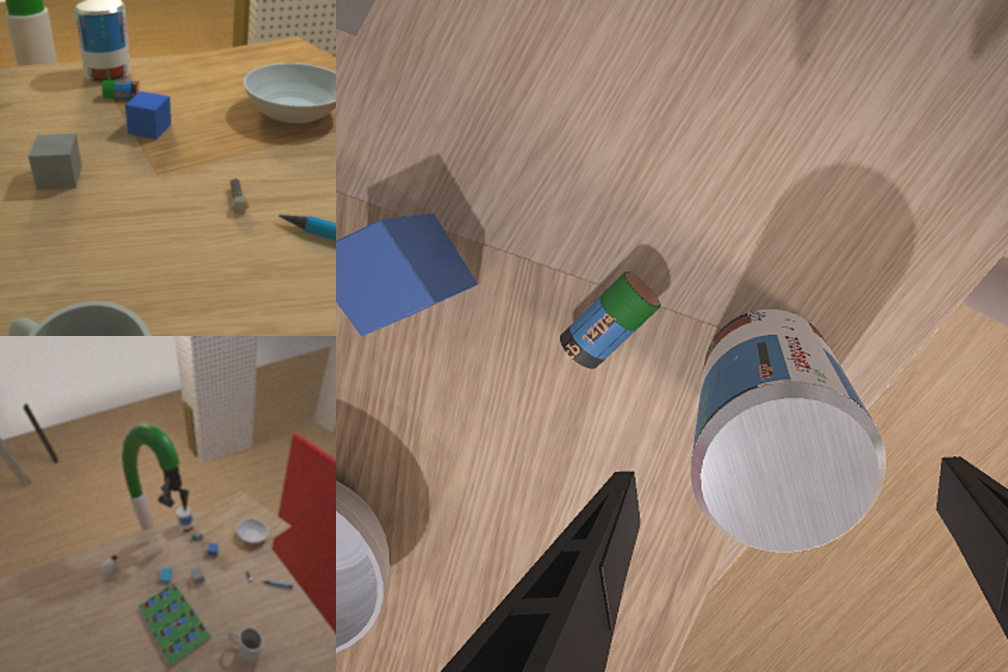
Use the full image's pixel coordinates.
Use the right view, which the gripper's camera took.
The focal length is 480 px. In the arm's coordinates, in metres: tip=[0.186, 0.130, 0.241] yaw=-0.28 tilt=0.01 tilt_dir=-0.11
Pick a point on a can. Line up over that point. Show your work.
Can: pixel (781, 437)
Going straight down, the gripper lands at: (753, 304)
Offset right in the picture ≈ 0.005 m
Offset up in the picture ≈ -0.020 m
Picture right, in the arm's axes = (cos(yaw), sin(yaw)) = (cos(-0.28), sin(-0.28)) = (0.961, -0.276)
Picture up, in the arm's axes = (-sin(yaw), cos(yaw)) = (0.276, 0.961)
Move = offset right × picture right + offset up × picture up = 0.005 × (0.961, -0.276) + (-0.020) × (0.276, 0.961) = (-0.001, -0.021) m
Goal = tip + move = (0.186, 0.130) + (-0.001, -0.021) = (0.185, 0.109) m
Distance to move = √((-0.001)² + (-0.021)²) = 0.021 m
Lined up already (within 0.02 m)? 0.021 ≥ 0.02, so no
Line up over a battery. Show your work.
Battery: pixel (610, 321)
Going straight down, the gripper lands at: (753, 304)
Offset right in the picture ≈ -0.074 m
Offset up in the picture ≈ 0.001 m
Picture right, in the arm's axes = (cos(yaw), sin(yaw)) = (cos(-0.28), sin(-0.28)) = (0.961, -0.276)
Picture up, in the arm's axes = (-sin(yaw), cos(yaw)) = (0.276, 0.961)
Move = offset right × picture right + offset up × picture up = -0.074 × (0.961, -0.276) + 0.001 × (0.276, 0.961) = (-0.071, 0.021) m
Goal = tip + move = (0.186, 0.130) + (-0.071, 0.021) = (0.115, 0.151) m
Distance to move = √((-0.071)² + 0.021²) = 0.074 m
Lined up already (within 0.02 m)? 0.074 ≥ 0.02, so no
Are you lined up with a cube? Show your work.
Cube: pixel (391, 270)
Going straight down, the gripper lands at: (753, 304)
Offset right in the picture ≈ -0.164 m
Offset up in the picture ≈ 0.033 m
Picture right, in the arm's axes = (cos(yaw), sin(yaw)) = (cos(-0.28), sin(-0.28)) = (0.961, -0.276)
Picture up, in the arm's axes = (-sin(yaw), cos(yaw)) = (0.276, 0.961)
Move = offset right × picture right + offset up × picture up = -0.164 × (0.961, -0.276) + 0.033 × (0.276, 0.961) = (-0.148, 0.077) m
Goal = tip + move = (0.186, 0.130) + (-0.148, 0.077) = (0.038, 0.207) m
Distance to move = √((-0.148)² + 0.077²) = 0.167 m
Lined up (within 0.02 m)? 0.167 ≥ 0.02, so no
